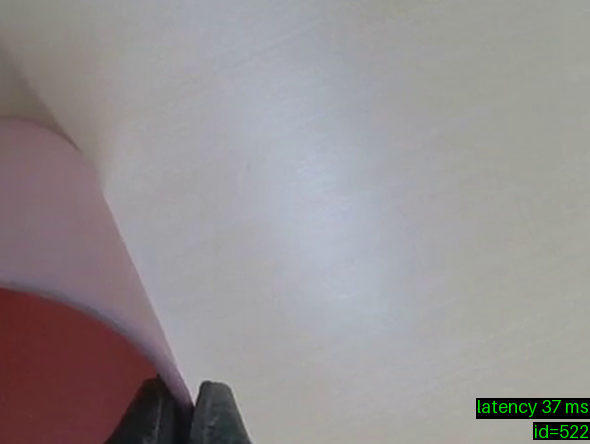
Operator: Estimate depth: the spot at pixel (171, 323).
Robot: 266 millimeters.
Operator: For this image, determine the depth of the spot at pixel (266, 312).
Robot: 277 millimeters.
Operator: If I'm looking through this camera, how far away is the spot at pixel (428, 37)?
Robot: 246 millimeters.
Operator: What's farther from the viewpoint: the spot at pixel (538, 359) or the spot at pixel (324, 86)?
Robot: The spot at pixel (538, 359).
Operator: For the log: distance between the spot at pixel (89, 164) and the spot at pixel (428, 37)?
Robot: 118 millimeters.
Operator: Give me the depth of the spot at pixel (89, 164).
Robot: 227 millimeters.
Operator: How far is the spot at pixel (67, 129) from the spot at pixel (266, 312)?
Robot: 104 millimeters.
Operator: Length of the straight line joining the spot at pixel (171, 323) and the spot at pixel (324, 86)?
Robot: 103 millimeters.
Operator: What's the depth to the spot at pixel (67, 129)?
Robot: 223 millimeters.
